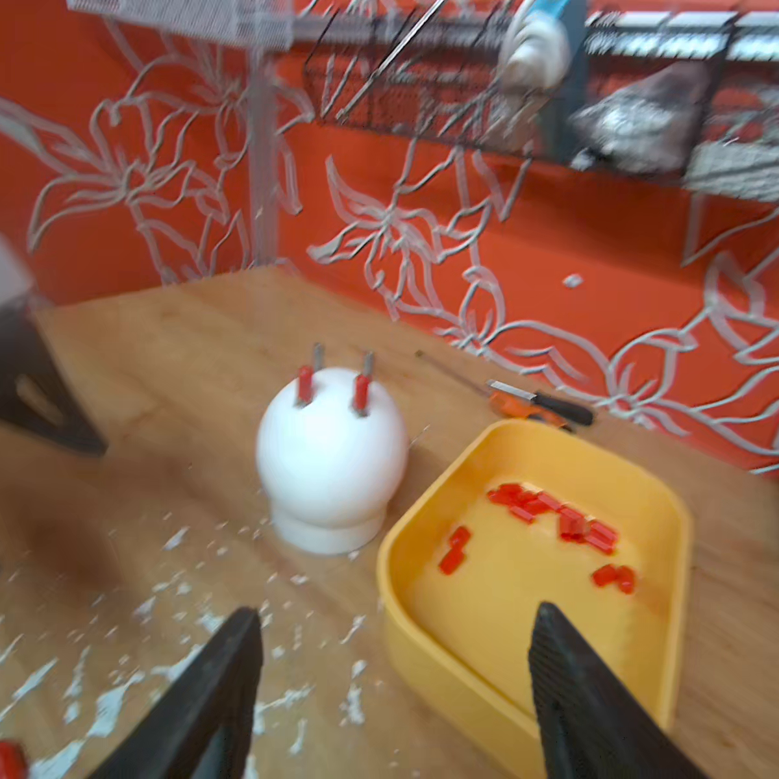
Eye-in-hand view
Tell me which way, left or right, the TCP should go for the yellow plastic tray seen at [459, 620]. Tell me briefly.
My answer: right.
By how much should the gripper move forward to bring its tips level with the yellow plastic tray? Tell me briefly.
14.1cm ahead.
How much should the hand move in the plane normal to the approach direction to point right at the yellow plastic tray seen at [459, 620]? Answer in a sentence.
Move 4.2cm to the right and 18.9cm down.
